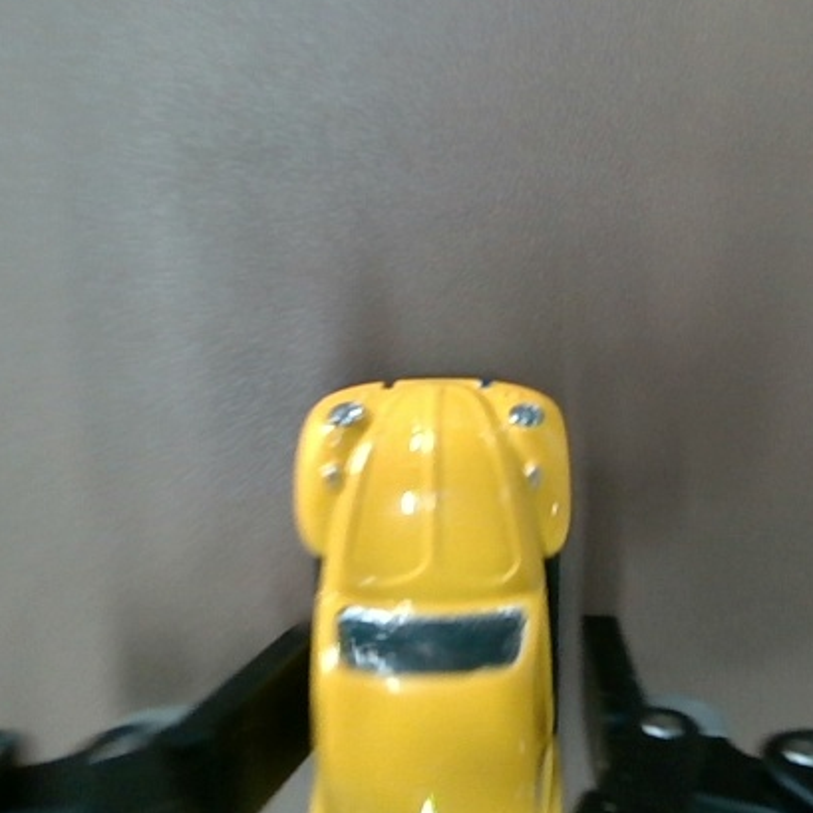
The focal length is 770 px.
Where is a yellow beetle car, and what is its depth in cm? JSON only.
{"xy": [430, 480], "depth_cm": 12.0}
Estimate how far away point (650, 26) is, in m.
0.139
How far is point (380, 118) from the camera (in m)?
0.137
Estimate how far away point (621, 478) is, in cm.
14.8
